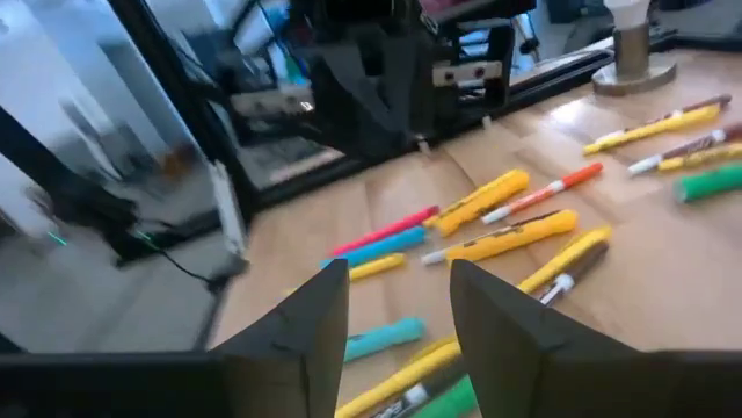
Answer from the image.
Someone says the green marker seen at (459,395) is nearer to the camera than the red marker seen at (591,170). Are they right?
yes
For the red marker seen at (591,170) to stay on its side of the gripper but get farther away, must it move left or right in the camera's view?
right
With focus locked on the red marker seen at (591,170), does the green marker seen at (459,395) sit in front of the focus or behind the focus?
in front of the focus
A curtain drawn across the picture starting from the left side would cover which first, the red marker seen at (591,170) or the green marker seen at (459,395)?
the green marker
